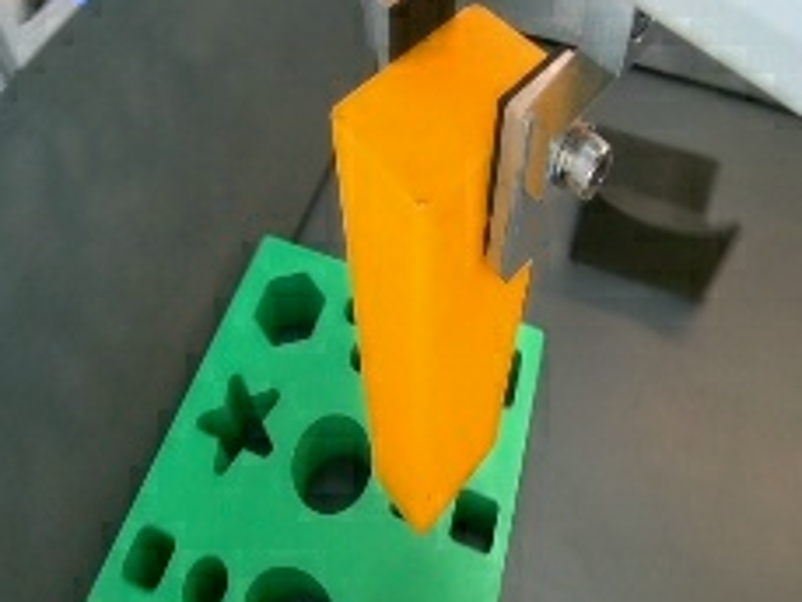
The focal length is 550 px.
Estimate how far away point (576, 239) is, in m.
0.484
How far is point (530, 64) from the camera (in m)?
0.136
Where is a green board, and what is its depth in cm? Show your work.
Position in the image: (257, 554)
Endpoints: (165, 442), (502, 560)
Size in the image = √((502 - 165)² + (560 - 442)²) = 357 px
Physical size ≈ 22.7 cm
Distance = focal length · physical size / size in the image = 550 · 22.7 / 357 = 35.0 cm
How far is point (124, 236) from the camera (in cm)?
39.5
